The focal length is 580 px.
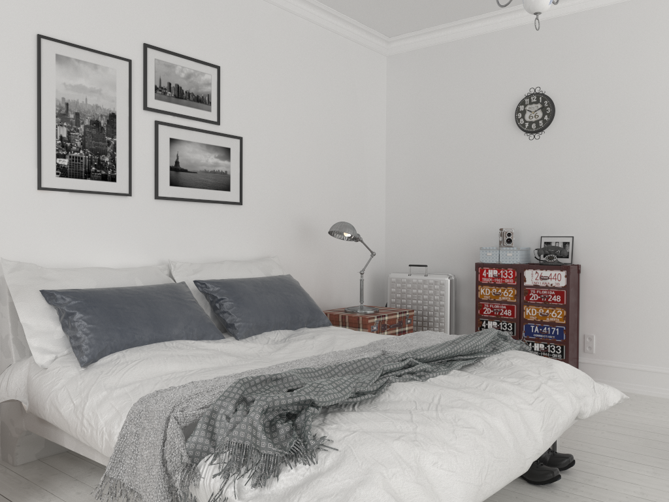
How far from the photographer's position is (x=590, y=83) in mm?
4449

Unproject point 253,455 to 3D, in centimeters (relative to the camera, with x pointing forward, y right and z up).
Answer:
(174, -24, -62)

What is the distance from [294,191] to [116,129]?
5.13 ft

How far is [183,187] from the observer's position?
12.3ft

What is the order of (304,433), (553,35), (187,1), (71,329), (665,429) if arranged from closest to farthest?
1. (304,433)
2. (71,329)
3. (665,429)
4. (187,1)
5. (553,35)

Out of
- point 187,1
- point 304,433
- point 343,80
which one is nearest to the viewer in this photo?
point 304,433

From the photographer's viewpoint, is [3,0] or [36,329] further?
[3,0]

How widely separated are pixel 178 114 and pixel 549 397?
273cm

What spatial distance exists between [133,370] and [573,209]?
352 cm

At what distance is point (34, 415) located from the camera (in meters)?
2.52

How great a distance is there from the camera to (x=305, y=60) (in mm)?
4678

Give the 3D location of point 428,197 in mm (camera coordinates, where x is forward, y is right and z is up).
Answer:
(5334, 863, 496)

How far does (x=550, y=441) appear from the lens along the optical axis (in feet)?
7.48

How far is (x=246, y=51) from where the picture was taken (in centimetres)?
418

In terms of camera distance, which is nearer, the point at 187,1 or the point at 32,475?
the point at 32,475

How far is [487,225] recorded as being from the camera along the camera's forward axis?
4981 millimetres

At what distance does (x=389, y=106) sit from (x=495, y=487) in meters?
4.30

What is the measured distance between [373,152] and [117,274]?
2984 mm

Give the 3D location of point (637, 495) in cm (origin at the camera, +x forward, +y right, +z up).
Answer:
(254, 133, -107)

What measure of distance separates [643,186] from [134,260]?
357cm

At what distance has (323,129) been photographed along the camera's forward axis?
487cm

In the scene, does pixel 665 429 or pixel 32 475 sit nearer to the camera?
pixel 32 475

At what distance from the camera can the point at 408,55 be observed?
17.9 feet
